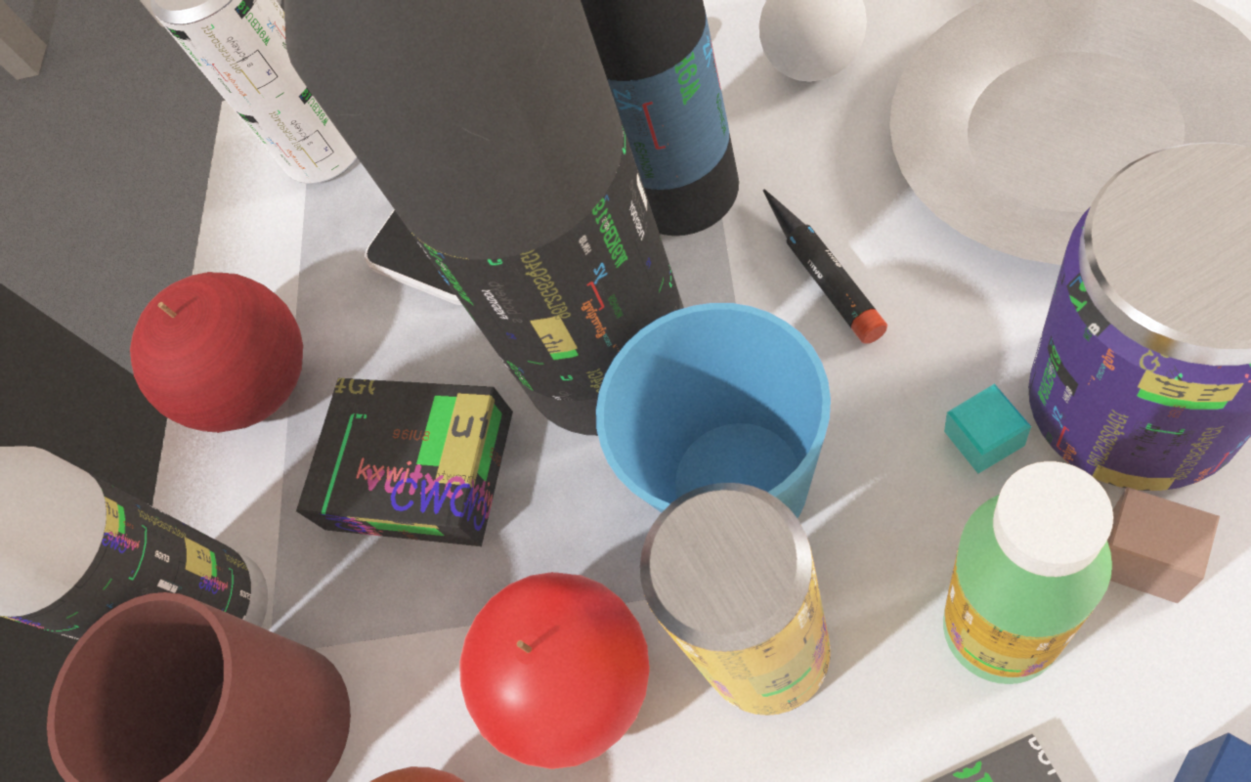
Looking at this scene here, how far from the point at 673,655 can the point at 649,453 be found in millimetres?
87

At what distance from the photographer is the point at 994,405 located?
42.1 cm

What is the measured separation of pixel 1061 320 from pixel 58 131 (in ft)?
7.53

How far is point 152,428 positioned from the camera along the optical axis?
1.00 meters

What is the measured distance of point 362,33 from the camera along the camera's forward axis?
0.883 feet

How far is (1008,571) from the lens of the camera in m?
0.30

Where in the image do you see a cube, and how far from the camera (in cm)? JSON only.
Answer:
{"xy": [986, 428], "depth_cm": 41.8}

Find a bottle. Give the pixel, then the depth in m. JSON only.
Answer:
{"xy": [1028, 572], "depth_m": 0.293}

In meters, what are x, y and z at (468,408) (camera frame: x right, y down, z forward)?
(-0.074, 0.008, 0.471)

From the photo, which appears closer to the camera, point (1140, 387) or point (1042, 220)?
point (1140, 387)

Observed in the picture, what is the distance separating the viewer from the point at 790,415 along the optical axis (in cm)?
43.4

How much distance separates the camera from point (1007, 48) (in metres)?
0.52

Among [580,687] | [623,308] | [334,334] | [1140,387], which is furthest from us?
[334,334]

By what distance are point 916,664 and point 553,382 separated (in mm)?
189

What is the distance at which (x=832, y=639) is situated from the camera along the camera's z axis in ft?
1.37

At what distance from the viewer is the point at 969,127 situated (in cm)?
50.8

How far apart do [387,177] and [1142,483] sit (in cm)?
31.4

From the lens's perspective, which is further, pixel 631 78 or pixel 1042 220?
pixel 1042 220

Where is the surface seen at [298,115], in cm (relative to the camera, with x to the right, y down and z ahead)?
(-17.9, -15.0, 54.8)
